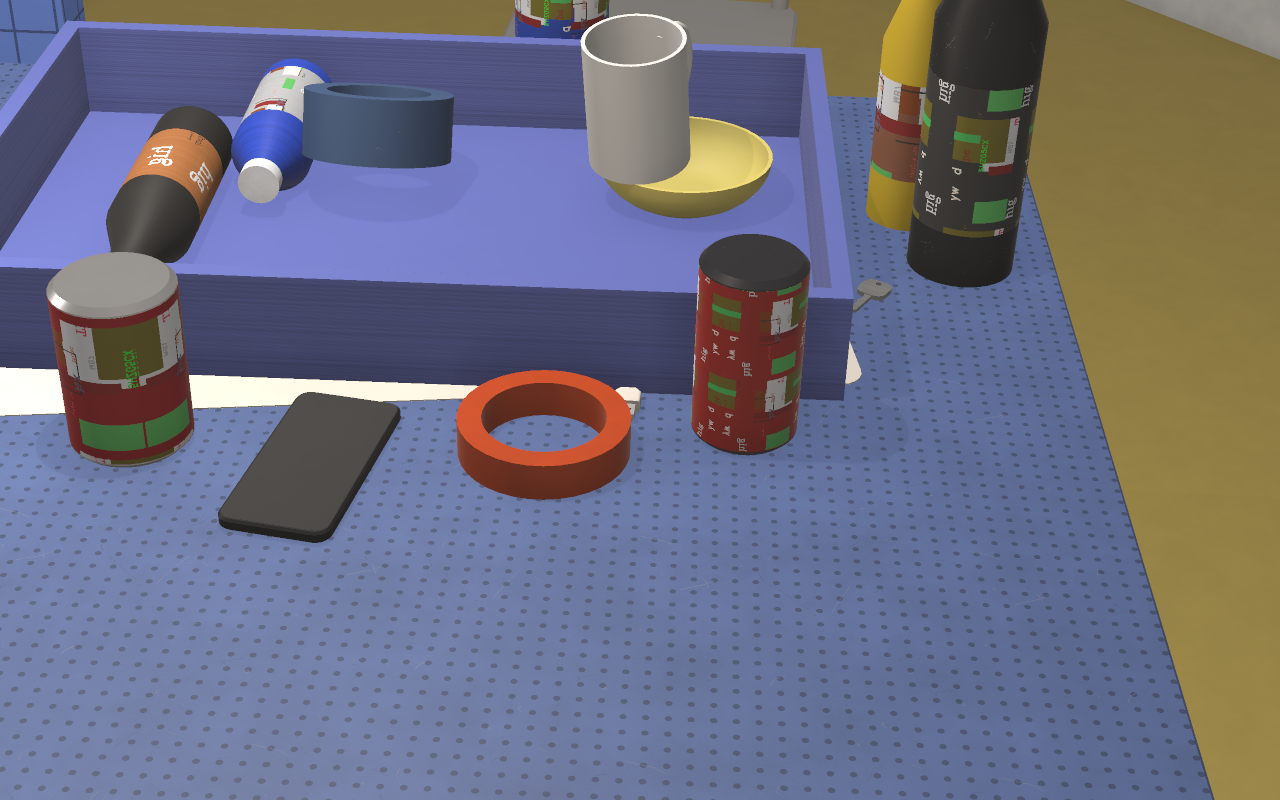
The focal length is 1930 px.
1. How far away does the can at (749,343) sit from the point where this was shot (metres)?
1.1 m.
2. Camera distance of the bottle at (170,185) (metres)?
1.3 m.
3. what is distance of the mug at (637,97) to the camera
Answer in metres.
1.3 m.
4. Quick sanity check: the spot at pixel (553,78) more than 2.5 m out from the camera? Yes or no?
No.
